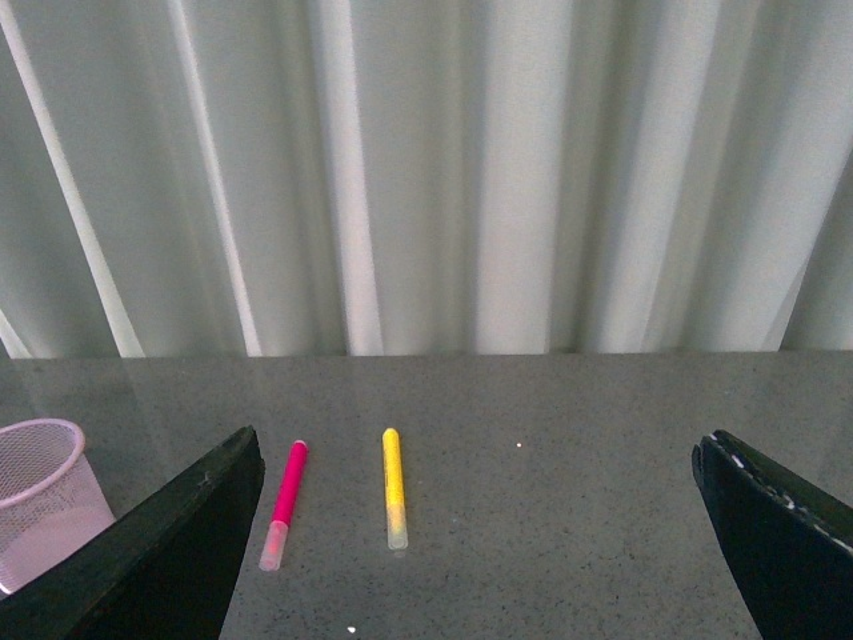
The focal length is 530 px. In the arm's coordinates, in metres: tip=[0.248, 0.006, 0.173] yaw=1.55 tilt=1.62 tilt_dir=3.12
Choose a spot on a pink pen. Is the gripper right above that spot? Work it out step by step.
Pink pen: at (273, 547)
Going straight down, the gripper lands: below the picture
Error right in the picture ≈ -0.135 m
Error up in the picture ≈ 0.210 m
Picture right, in the arm's axes = (cos(yaw), sin(yaw)) = (cos(1.55), sin(1.55)) = (0.021, 1.000)
Picture up, in the arm's axes = (-sin(yaw), cos(yaw)) = (-1.000, 0.021)
Move = error right × picture right + error up × picture up = -0.135 × (0.021, 1.000) + 0.210 × (-1.000, 0.021) = (-0.213, -0.131) m
New position = tip + move = (0.248, 0.006) + (-0.213, -0.131) = (0.035, -0.125) m
Length of the move = √((-0.213)² + (-0.131)²) = 0.250 m
Lined up (within 0.02 m)? 0.250 ≥ 0.02, so no
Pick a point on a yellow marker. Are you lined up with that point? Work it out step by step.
Yellow marker: at (395, 503)
Going straight down, the gripper lands: below the picture
Error right in the picture ≈ -0.042 m
Error up in the picture ≈ 0.251 m
Picture right, in the arm's axes = (cos(yaw), sin(yaw)) = (cos(1.55), sin(1.55)) = (0.021, 1.000)
Picture up, in the arm's axes = (-sin(yaw), cos(yaw)) = (-1.000, 0.021)
Move = error right × picture right + error up × picture up = -0.042 × (0.021, 1.000) + 0.251 × (-1.000, 0.021) = (-0.252, -0.037) m
New position = tip + move = (0.248, 0.006) + (-0.252, -0.037) = (-0.004, -0.031) m
Length of the move = √((-0.252)² + (-0.037)²) = 0.255 m
Lined up (within 0.02 m)? 0.255 ≥ 0.02, so no
